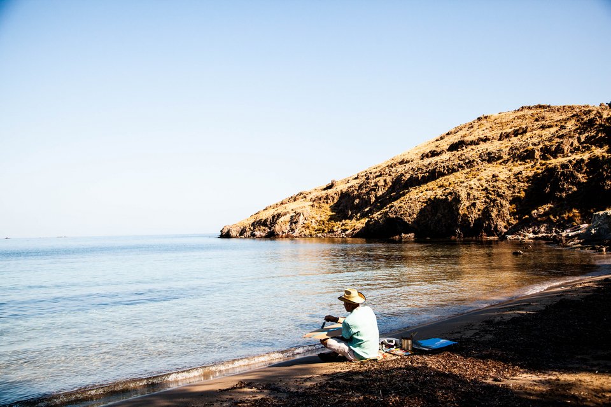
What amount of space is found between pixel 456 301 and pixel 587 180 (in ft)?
223

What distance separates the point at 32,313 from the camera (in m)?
19.9

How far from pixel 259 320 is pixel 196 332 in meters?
2.78

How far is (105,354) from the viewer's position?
12.4 m

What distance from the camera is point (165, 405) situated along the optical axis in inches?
299

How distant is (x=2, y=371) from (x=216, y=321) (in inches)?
289

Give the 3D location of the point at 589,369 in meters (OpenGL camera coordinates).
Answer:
(5.16, -3.03, -7.20)

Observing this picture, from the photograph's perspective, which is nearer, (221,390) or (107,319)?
(221,390)

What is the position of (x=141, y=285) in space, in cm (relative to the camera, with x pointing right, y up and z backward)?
(-1256, -632, -3036)

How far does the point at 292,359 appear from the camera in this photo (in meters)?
11.0

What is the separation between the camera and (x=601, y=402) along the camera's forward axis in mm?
5723

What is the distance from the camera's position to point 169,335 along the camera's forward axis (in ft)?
47.8

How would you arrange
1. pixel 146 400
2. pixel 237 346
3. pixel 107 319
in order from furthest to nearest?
pixel 107 319
pixel 237 346
pixel 146 400

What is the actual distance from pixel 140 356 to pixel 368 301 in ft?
37.2

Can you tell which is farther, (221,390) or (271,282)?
(271,282)

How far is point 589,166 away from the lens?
72.9 metres

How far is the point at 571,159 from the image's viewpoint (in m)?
77.6

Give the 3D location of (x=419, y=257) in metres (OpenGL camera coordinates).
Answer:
(12.72, -6.02, -44.34)

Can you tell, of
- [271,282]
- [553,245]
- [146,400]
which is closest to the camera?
[146,400]

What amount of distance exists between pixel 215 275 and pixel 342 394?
30529 mm

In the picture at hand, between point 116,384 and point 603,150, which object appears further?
point 603,150

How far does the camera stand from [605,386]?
6.30 meters

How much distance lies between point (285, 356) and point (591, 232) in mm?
50691
